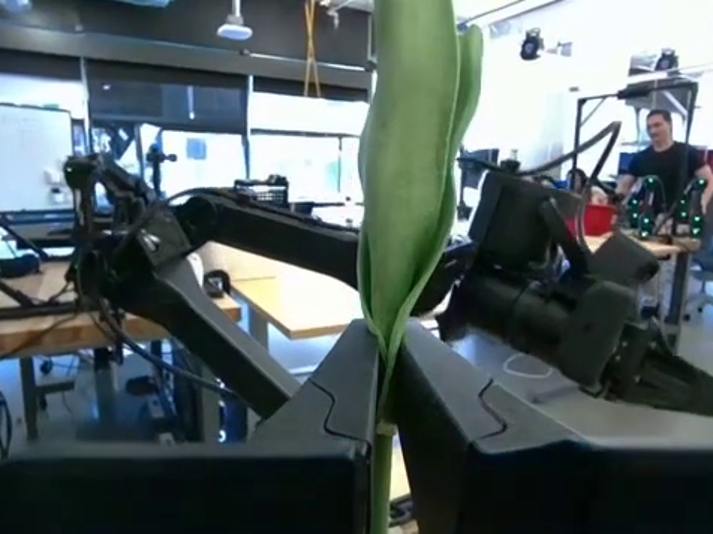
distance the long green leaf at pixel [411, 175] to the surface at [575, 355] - 0.24 metres.
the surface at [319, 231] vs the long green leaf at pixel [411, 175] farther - The surface at [319, 231].
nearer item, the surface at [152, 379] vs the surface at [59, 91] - The surface at [152, 379].
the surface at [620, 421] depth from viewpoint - 2.46 metres.
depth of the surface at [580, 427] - 2.40 metres.
